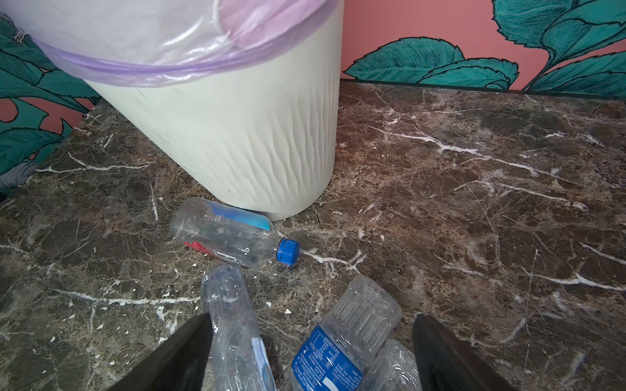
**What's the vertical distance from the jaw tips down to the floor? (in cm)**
20.9

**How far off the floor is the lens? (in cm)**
31.5

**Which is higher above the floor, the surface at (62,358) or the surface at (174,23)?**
surface at (174,23)

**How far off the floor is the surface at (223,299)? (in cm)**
5.1

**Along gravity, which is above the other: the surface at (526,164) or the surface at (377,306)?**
surface at (377,306)

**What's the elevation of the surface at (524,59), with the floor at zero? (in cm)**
3.2

